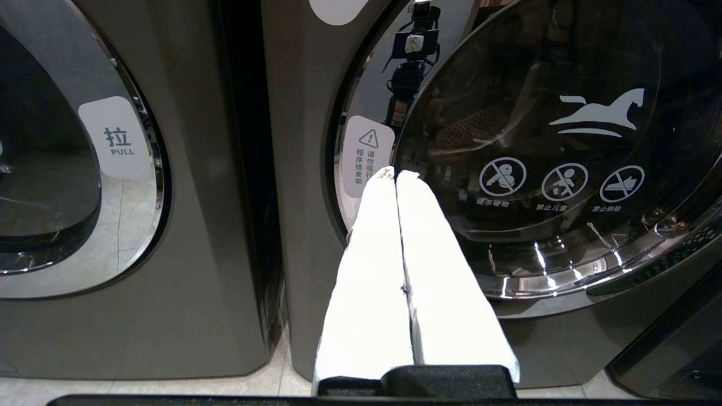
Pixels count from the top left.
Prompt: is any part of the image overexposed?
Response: yes, the white gripper fingers

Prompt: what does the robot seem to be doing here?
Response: reaching for the edge of a round machine door

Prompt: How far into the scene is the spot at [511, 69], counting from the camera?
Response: 352 millimetres

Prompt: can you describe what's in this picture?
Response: a gripper with two white fingers is up against the round dark glass door of a grey front-loading laundry machine, with another similar machine to its left and a light tiled floor below.

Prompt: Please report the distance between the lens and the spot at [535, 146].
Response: 408 millimetres

